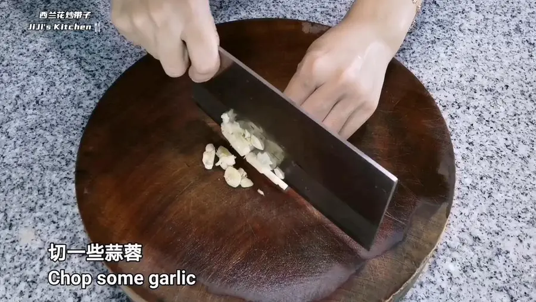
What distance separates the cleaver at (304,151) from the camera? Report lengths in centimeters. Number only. 57.8
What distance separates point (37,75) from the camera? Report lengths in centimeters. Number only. 70.7
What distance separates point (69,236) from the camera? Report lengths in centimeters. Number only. 61.8
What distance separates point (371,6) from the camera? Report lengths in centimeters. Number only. 60.1
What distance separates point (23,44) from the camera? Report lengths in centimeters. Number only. 73.0
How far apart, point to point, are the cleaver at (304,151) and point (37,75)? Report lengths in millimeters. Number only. 296
